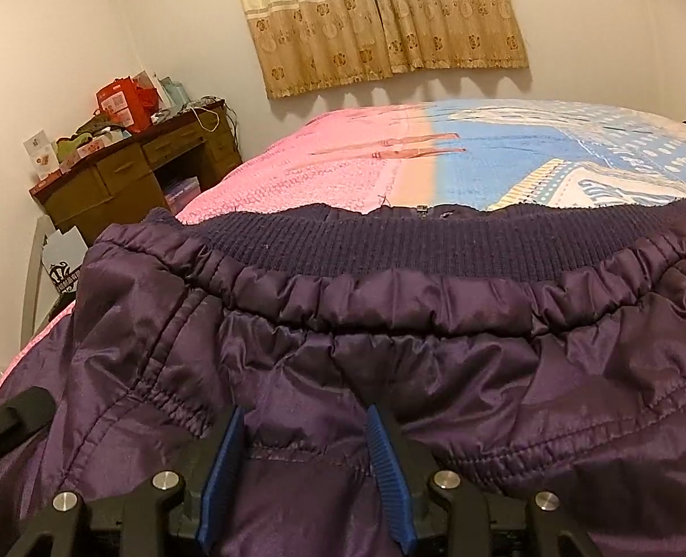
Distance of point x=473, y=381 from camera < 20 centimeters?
yes

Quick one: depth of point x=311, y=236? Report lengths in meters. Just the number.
0.166

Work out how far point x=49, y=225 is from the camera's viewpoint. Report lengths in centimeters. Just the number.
126.0

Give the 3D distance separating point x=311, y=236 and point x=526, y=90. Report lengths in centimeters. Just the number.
189.6

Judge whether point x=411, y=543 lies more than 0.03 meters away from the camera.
yes

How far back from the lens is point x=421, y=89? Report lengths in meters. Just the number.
1.659

